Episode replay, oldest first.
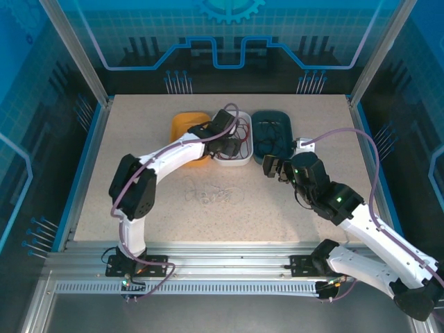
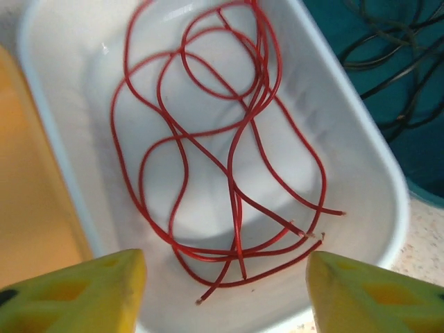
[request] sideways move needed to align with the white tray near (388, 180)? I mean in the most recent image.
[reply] 84mm right, more or less.
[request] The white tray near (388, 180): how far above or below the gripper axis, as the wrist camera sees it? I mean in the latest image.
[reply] Should be 3mm up.
